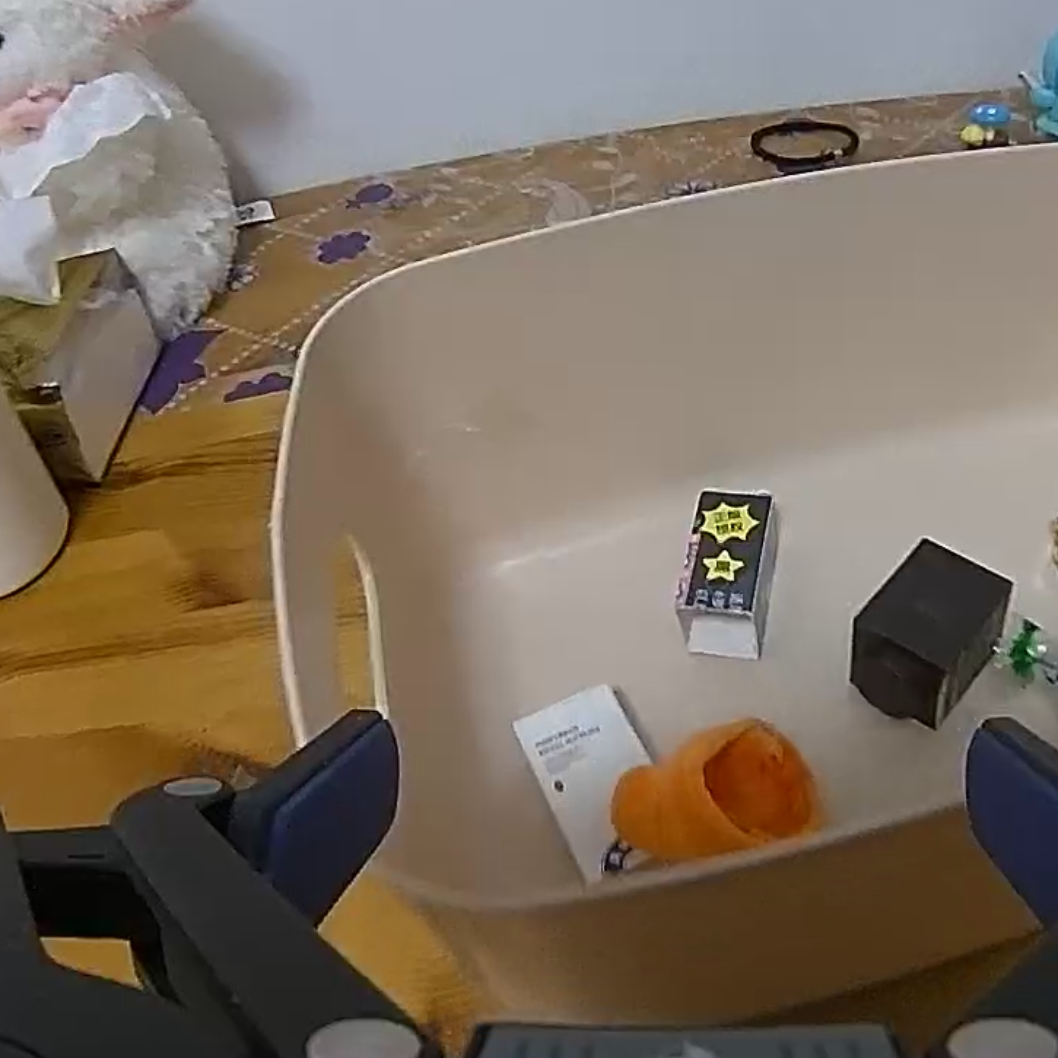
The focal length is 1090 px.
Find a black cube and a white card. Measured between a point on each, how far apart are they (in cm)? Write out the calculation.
Black cube: pixel (930, 631), depth ≈ 30.3 cm
White card: pixel (577, 777), depth ≈ 29.6 cm
Difference in the image plane ≈ 10.8 cm
Depth difference = 30.3 - 29.6 = 0.7 cm
Total distance = sqrt(difference in the image plane^2 + depth difference^2) = sqrt(10.8^2 + 0.7^2) = 10.8 cm
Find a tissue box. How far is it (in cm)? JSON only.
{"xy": [80, 380], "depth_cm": 41.5}
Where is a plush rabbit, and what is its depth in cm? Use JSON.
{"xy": [80, 102], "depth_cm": 43.1}
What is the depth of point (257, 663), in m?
0.354
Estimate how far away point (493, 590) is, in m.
0.365
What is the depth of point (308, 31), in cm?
55.0
